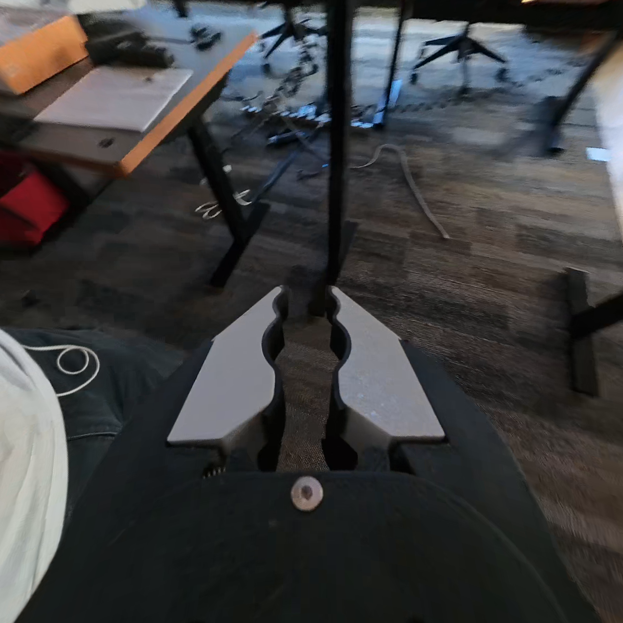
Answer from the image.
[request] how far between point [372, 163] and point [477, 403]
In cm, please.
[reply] 140.8 centimeters.
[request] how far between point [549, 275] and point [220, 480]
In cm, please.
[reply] 159.6 centimeters.
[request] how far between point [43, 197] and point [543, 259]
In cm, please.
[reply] 251.9 centimeters.
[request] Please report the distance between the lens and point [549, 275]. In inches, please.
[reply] 46.8 inches.
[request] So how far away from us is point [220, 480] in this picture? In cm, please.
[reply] 5.2 centimeters.
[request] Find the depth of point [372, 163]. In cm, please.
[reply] 158.8 centimeters.
